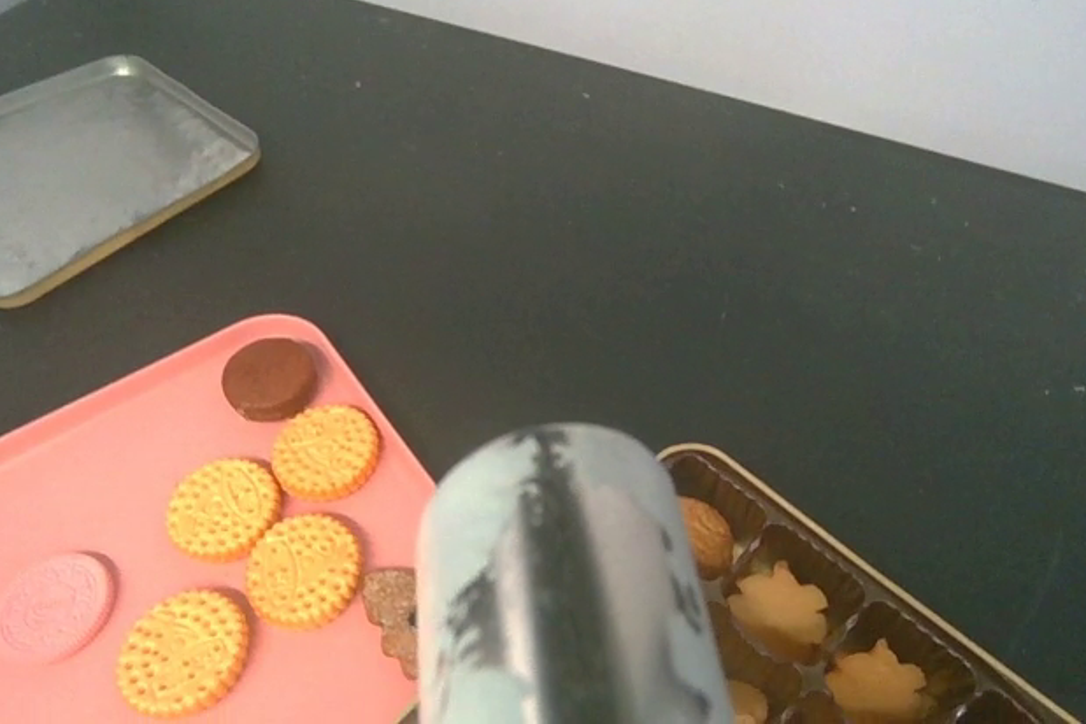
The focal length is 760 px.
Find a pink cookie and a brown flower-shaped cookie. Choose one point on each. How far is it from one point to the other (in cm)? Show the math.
Pink cookie: at (51, 610), depth ≈ 30.4 cm
Brown flower-shaped cookie: at (388, 591), depth ≈ 31.0 cm
Difference across the image ≈ 13.6 cm
Depth difference = 31.0 - 30.4 = 0.6 cm
Total distance = √(difference across the image² + depth difference²) = √(13.6² + 0.6²) = 13.6 cm
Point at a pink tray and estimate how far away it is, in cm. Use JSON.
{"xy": [62, 488], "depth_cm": 34.4}
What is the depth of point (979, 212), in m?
0.491
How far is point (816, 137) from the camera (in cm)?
54.2
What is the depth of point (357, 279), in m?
0.437
